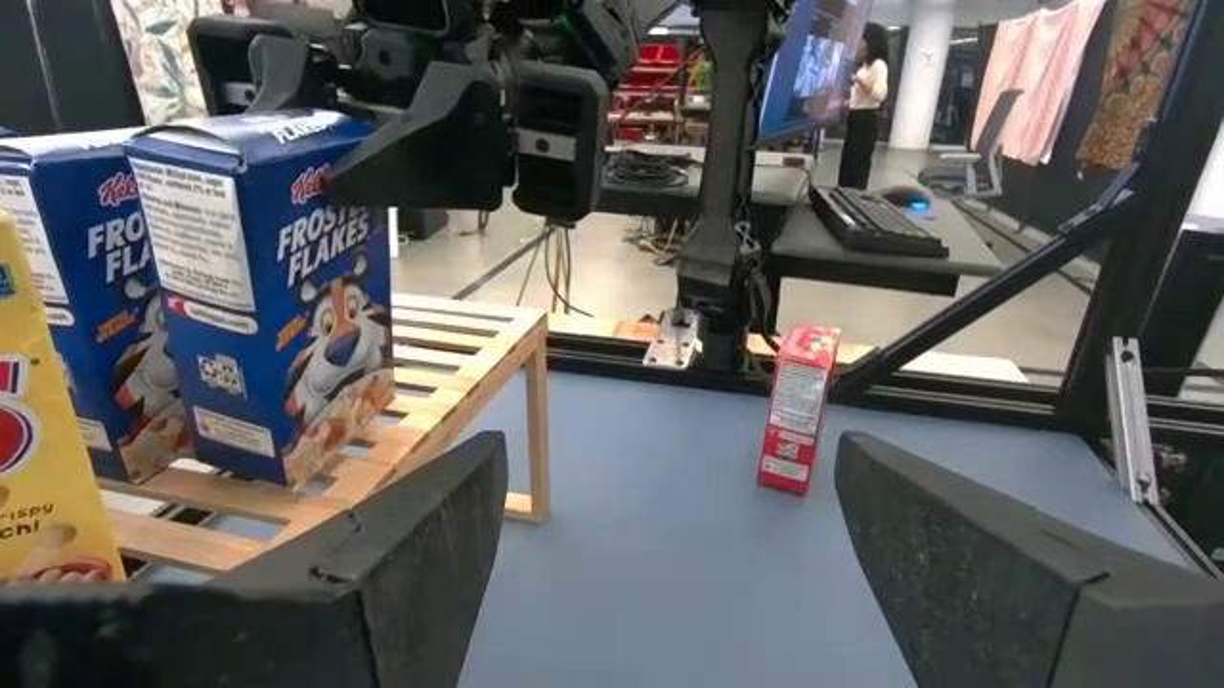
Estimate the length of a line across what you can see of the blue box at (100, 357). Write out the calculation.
True size: about 12.4 cm
Endpoints: (61, 134), (122, 478)
Apparent size = sqrt((122 - 61)^2 + (478 - 134)^2) = 349 px
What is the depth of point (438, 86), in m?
0.234
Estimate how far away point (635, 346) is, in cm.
74.2
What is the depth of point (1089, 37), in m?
3.727
